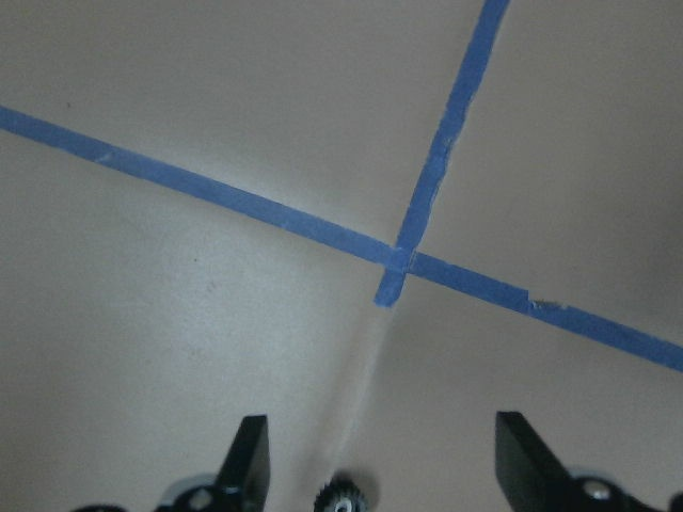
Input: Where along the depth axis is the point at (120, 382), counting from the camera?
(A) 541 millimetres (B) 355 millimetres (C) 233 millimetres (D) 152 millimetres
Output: (C) 233 millimetres
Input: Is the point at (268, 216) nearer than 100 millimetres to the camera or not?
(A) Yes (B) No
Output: (B) No
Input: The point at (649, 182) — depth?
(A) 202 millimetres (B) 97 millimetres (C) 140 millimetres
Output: (A) 202 millimetres
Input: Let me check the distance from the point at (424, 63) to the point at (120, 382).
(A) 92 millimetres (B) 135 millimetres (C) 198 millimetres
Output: (C) 198 millimetres
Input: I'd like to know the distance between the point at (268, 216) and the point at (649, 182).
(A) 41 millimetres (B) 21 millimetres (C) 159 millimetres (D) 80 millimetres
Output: (C) 159 millimetres
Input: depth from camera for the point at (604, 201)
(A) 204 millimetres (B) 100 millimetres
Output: (A) 204 millimetres
